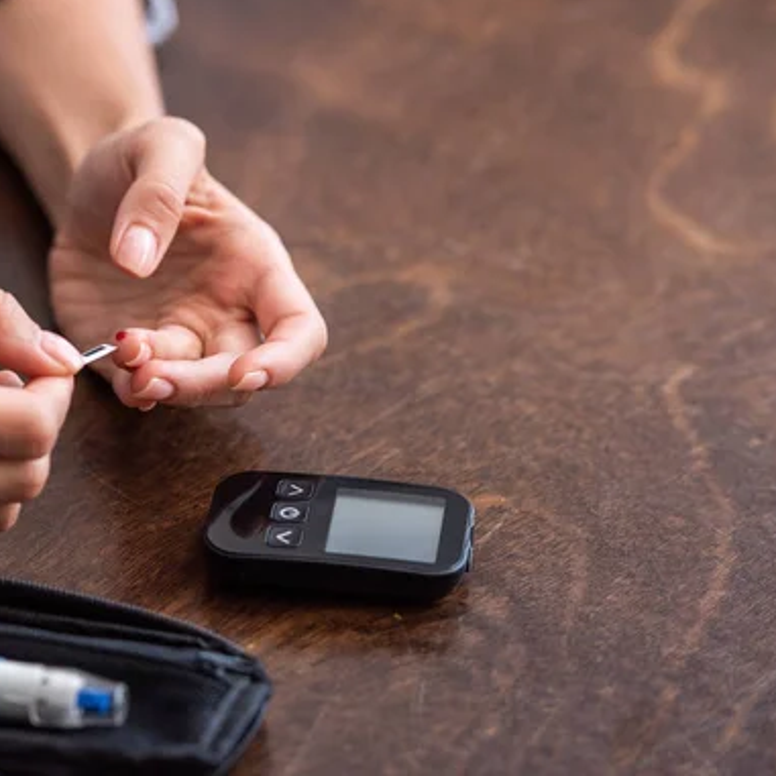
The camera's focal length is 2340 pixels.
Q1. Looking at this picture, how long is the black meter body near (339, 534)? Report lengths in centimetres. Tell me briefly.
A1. Around 8.1 cm long.

